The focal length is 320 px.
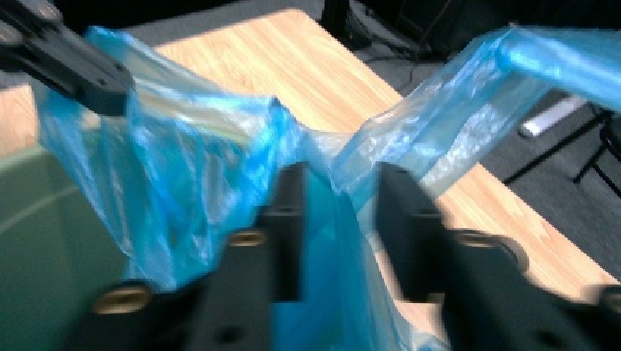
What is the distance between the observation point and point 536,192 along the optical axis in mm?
1200

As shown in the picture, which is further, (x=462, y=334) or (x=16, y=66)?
(x=16, y=66)

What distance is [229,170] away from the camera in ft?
0.50

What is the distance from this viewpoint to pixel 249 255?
6.4 cm

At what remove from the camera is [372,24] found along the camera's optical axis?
164.2cm

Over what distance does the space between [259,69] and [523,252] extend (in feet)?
1.45

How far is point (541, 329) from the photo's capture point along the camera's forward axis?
46 mm

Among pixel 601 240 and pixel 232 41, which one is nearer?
pixel 232 41

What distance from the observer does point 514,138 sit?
135.9 centimetres

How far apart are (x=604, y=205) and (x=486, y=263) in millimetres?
1575

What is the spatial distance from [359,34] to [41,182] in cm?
160.5

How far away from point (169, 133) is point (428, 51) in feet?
5.47

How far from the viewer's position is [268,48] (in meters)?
0.54

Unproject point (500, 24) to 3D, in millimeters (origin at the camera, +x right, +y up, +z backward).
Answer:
(1048, 834, -1741)

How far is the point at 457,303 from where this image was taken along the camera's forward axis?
62mm

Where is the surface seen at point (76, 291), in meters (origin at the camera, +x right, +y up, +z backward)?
(-0.156, -0.078, -0.212)

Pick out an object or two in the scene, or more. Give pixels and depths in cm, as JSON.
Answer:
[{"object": "pot", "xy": [44, 220], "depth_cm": 17.5}]

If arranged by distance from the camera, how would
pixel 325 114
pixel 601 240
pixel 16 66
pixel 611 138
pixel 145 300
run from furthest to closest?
pixel 601 240 > pixel 611 138 > pixel 325 114 > pixel 16 66 > pixel 145 300
